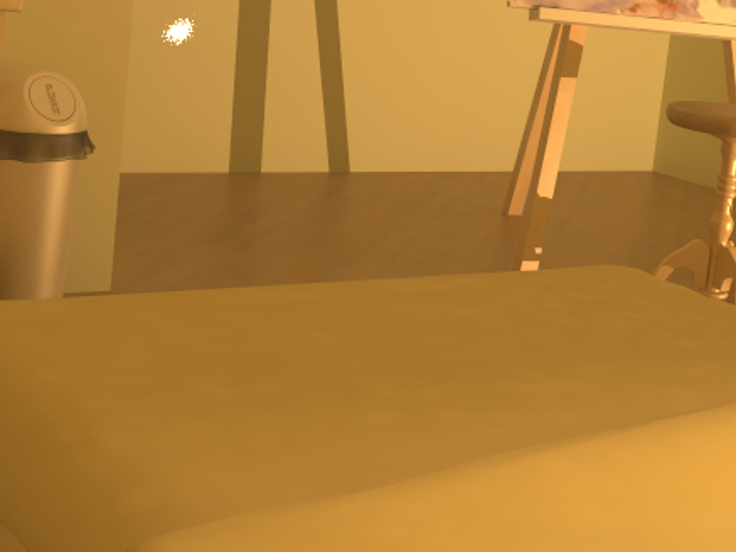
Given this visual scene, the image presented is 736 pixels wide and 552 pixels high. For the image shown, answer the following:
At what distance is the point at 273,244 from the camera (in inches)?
165

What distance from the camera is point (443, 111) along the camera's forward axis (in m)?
5.63

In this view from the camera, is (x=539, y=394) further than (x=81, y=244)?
No

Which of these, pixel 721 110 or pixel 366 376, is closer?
pixel 366 376

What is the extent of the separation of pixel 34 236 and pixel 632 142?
11.8 feet

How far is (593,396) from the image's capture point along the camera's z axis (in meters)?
1.64

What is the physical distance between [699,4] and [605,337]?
234 cm

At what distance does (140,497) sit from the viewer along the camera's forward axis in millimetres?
1286

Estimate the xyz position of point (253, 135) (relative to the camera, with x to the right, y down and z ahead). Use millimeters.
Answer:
(-394, -490, 5235)

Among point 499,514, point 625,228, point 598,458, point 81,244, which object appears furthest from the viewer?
point 625,228

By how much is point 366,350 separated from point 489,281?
427 millimetres

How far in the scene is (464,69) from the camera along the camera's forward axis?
222 inches

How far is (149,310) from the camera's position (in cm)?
182

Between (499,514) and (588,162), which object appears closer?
(499,514)

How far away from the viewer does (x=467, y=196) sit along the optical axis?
5231 millimetres

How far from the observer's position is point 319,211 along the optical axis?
470 cm

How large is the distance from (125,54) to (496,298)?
1654 mm

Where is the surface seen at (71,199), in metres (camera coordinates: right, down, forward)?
(-0.60, -0.16, 3.15)

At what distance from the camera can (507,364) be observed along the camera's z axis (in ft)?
5.67

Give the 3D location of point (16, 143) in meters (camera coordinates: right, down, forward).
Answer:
(-0.69, -0.27, 3.04)

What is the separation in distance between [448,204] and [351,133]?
1.94ft

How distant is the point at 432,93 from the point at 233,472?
4.35m

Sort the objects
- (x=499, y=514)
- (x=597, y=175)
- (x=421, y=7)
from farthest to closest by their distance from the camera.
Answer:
(x=597, y=175), (x=421, y=7), (x=499, y=514)
